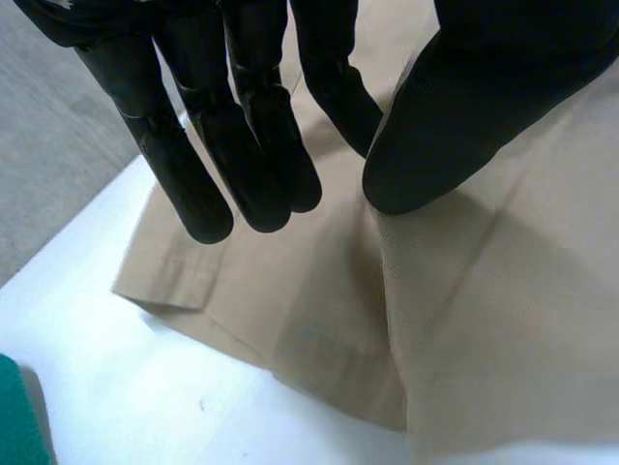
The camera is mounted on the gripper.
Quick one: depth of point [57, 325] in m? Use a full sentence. Point [57, 325] has a depth from the camera of 0.401 m.
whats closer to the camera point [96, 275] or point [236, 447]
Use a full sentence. Of point [96, 275] and point [236, 447], the camera is closer to point [236, 447].
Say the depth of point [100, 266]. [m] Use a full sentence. In camera coordinates, point [100, 266] has a depth of 0.439 m.
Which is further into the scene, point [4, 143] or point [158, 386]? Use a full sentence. In terms of distance to the camera, between point [4, 143] and point [158, 386] the larger belongs to point [4, 143].
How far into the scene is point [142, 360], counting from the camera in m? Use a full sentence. The range from the camera to point [142, 360] is 0.293 m.
